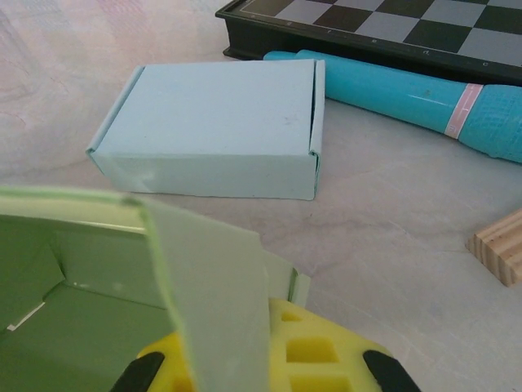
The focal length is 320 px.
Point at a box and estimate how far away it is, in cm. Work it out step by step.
Position in the image: (231, 128)
Edge pixels: (103, 122), (321, 130)
Apparent span = √((321 - 103)² + (130 - 122)²) = 218 px
True span ≈ 15.2 cm
Depth = focal length · true span / apparent span = 320 · 15.2 / 218 = 22.3 cm
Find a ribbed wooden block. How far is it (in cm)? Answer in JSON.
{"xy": [495, 245], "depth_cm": 16.7}
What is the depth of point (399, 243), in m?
0.190
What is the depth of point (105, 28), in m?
0.425
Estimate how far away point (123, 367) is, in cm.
16.6
